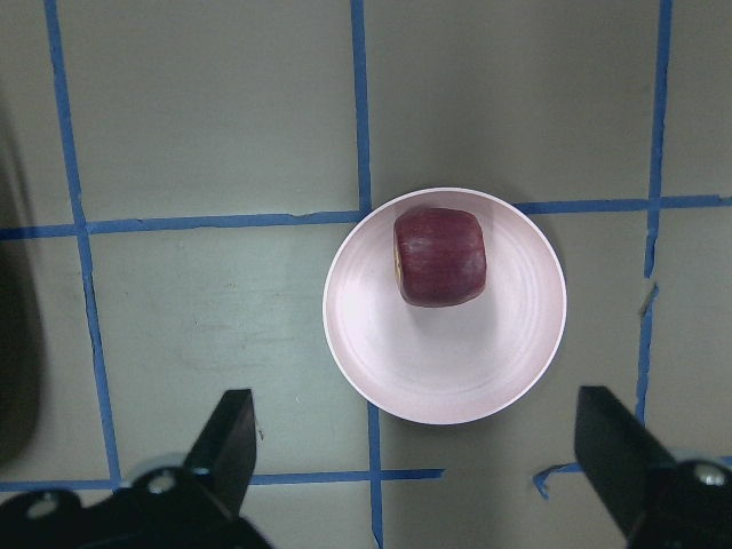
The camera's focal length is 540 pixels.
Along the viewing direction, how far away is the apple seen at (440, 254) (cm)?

The camera is 38 cm from the apple seen at (440, 254).

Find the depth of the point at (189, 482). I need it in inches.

I'd estimate 4 in.

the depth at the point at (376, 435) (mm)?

It's roughly 481 mm from the lens.

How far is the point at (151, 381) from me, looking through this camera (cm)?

I'd say 47 cm.

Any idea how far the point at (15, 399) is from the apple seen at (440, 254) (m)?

Roughly 0.40 m.

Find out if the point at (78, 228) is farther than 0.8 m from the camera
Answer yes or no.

No.

